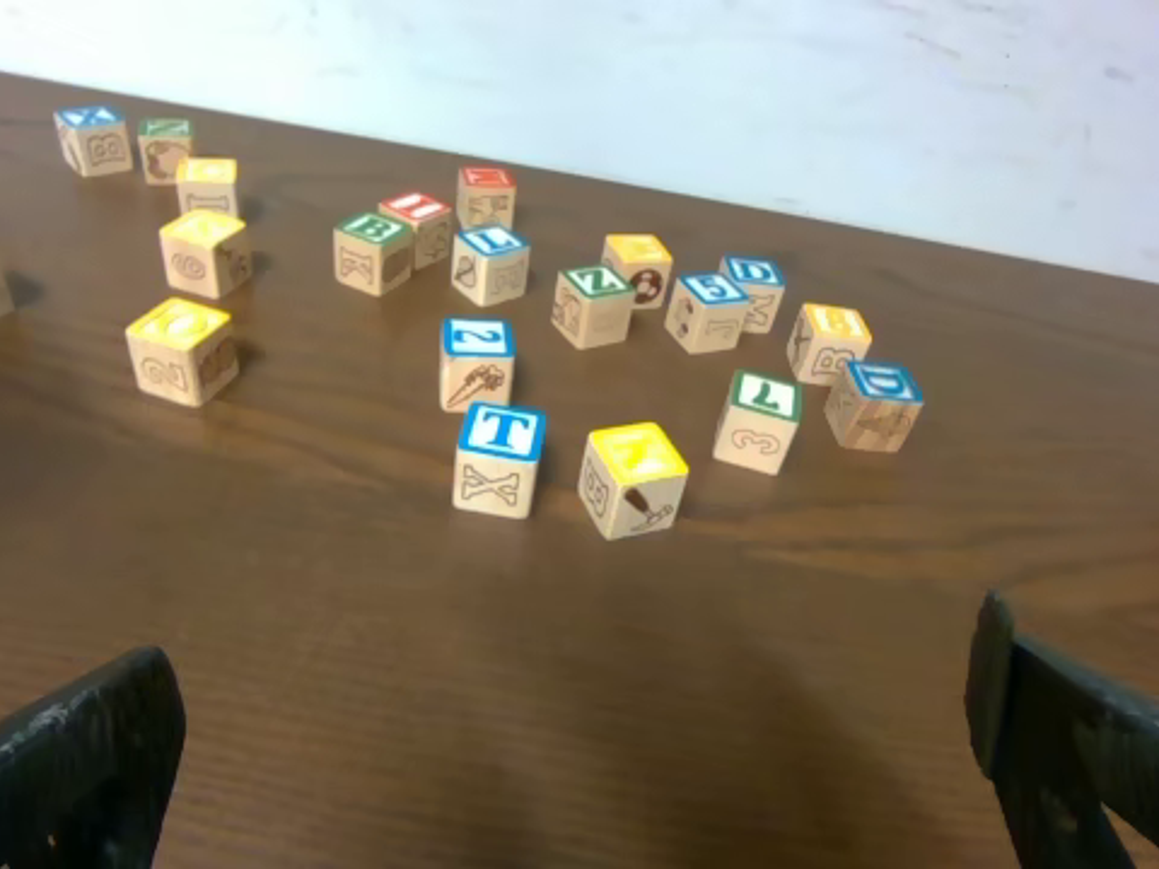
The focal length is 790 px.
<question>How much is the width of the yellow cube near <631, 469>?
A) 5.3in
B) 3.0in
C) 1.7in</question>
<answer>C</answer>
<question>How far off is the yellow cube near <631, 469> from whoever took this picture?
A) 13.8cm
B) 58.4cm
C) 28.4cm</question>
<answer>C</answer>
